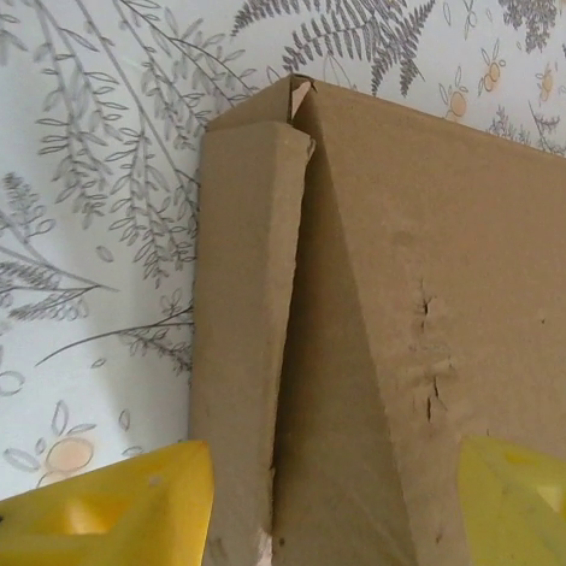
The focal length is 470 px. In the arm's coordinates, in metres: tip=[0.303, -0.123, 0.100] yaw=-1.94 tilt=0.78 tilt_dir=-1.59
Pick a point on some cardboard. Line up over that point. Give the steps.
Cardboard: pixel (479, 294)
Where the gripper would land: (158, 356)
Error right in the picture ~ 0.075 m
Error up in the picture ~ 0.020 m
Picture right, in the arm's axes = (cos(yaw), sin(yaw)) = (cos(-1.94), sin(-1.94)) = (-0.361, -0.933)
Picture up, in the arm's axes = (-sin(yaw), cos(yaw)) = (0.933, -0.361)
Move = error right * picture right + error up * picture up = 0.075 * (-0.361, -0.933) + 0.020 * (0.933, -0.361) = (-0.008, -0.077) m
New position = tip + move = (0.303, -0.123) + (-0.008, -0.077) = (0.295, -0.200) m
Length of the move = sqrt((-0.008)**2 + (-0.077)**2) = 0.077 m
Lined up before the move (within 0.02 m)? 0.077 >= 0.02, so no
